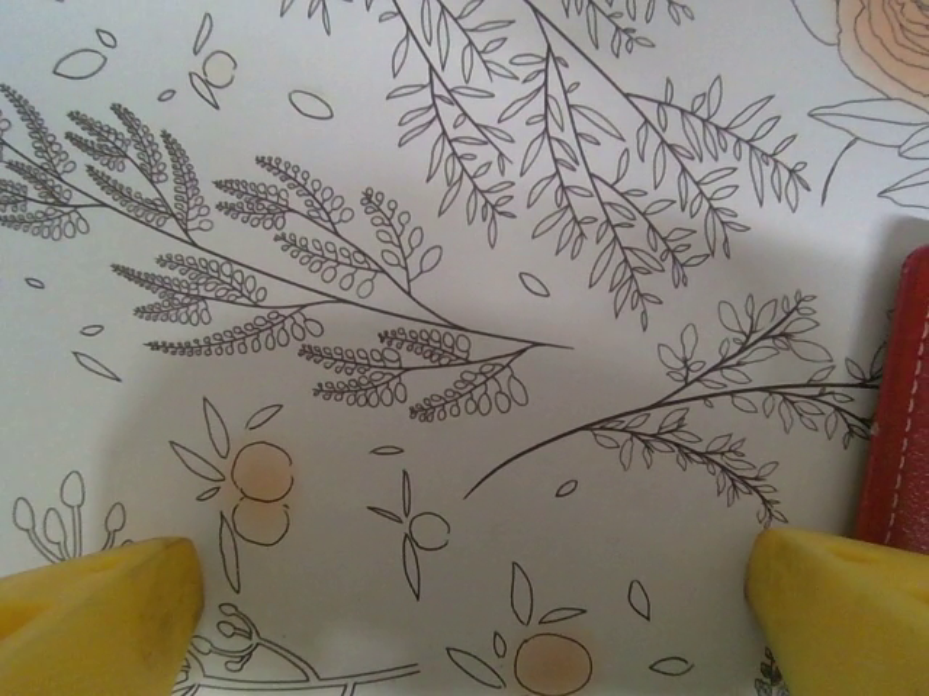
Sideways move to line up with the red folding wallet, please. [meters]
=> Right 0.065 meters
Wrist camera view: which way, up or down, to aim the gripper at the red folding wallet?
=> Up
